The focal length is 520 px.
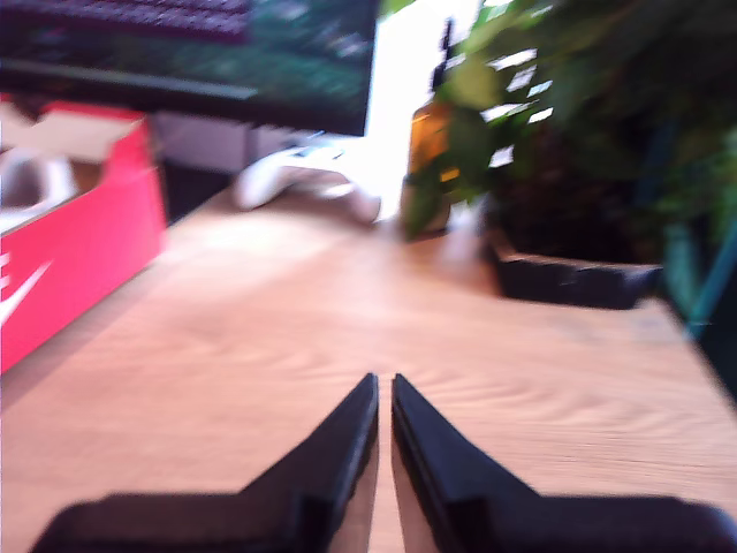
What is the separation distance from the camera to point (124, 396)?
0.309m

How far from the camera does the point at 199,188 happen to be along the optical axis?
1.864ft

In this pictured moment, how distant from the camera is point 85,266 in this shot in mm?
355

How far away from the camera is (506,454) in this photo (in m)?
0.292

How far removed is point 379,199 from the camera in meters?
0.532

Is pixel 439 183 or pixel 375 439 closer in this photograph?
pixel 375 439

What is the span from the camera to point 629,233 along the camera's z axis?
1.496 feet

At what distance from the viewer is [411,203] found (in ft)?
1.603

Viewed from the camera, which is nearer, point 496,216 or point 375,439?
point 375,439

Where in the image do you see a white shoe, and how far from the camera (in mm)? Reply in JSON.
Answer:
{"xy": [29, 184], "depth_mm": 356}

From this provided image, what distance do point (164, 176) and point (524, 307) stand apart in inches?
16.24

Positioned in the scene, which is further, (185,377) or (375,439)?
(185,377)

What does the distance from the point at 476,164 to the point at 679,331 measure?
20.5cm

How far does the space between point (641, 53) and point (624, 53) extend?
0.017 meters

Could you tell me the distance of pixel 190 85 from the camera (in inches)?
16.71

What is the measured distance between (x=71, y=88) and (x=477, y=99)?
1.122 feet

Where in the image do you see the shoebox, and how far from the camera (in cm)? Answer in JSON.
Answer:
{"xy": [70, 242], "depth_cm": 33.7}

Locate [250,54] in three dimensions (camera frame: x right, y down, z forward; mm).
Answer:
(-96, -170, 403)

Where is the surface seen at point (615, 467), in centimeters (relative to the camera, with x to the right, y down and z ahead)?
(13.2, 10.5, 29.0)
